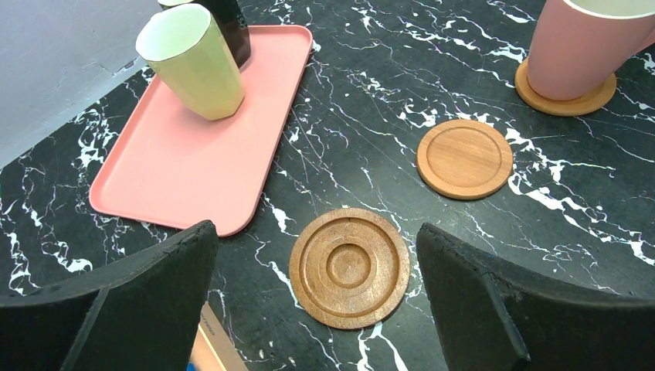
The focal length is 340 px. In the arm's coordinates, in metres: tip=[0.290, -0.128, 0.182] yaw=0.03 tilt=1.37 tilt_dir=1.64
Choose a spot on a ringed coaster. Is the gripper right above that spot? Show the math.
Ringed coaster: at (349, 267)
Where the gripper would land: (353, 294)
Offset right in the image ≈ -0.003 m
Offset up in the image ≈ 0.024 m
Image right, in the arm's axes = (cos(yaw), sin(yaw)) = (cos(0.03), sin(0.03)) = (1.000, 0.030)
Image up, in the arm's axes = (-sin(yaw), cos(yaw)) = (-0.030, 1.000)
Move = offset right * image right + offset up * image up = -0.003 * (1.000, 0.030) + 0.024 * (-0.030, 1.000) = (-0.004, 0.024) m
Target = tip + move = (0.290, -0.128) + (-0.004, 0.024) = (0.286, -0.104) m
Distance to move = sqrt((-0.004)^2 + 0.024^2) = 0.024 m
Lined up (within 0.02 m)? 0.024 >= 0.02, so no
